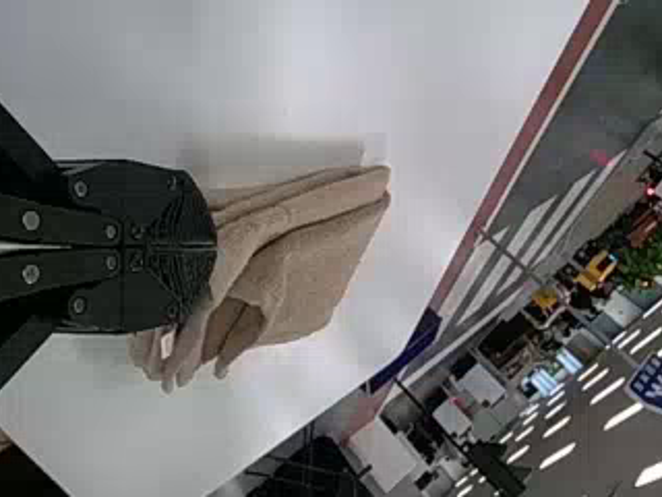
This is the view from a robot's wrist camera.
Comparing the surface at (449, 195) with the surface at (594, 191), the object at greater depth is the surface at (594, 191).
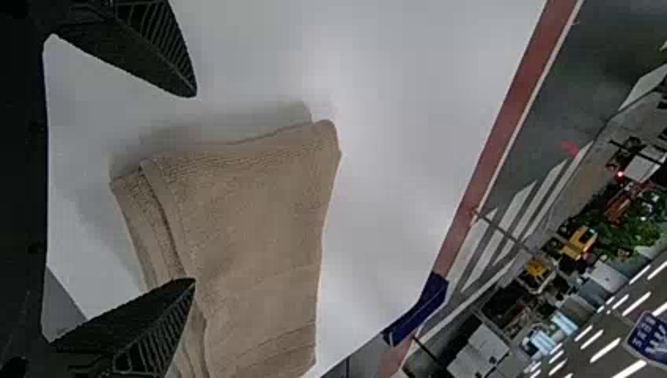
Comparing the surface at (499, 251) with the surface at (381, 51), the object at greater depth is the surface at (499, 251).
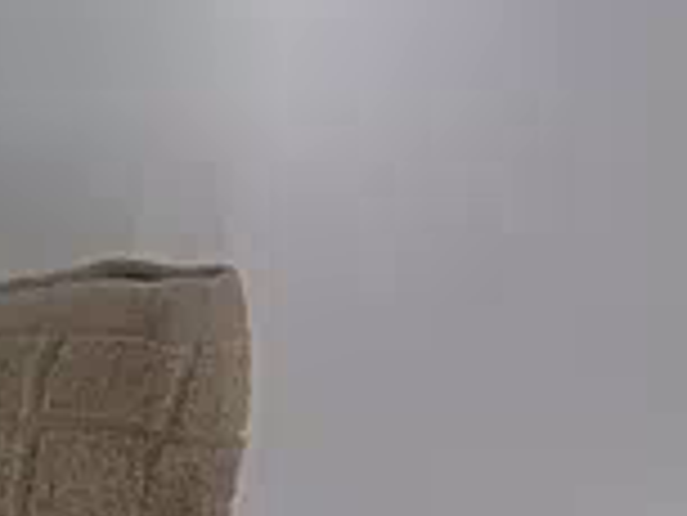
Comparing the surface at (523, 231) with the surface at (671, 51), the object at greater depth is the surface at (671, 51).
